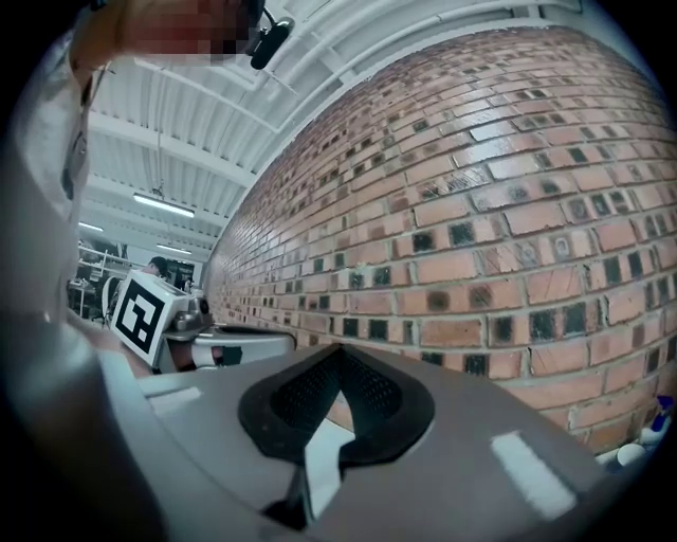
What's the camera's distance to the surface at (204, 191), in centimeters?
233.7 cm
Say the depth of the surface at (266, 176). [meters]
1.362 m
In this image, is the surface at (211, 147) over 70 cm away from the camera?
yep
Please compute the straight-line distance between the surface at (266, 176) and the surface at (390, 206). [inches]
59.3 in
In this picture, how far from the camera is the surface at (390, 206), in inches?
14.9 in
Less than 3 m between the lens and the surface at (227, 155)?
yep
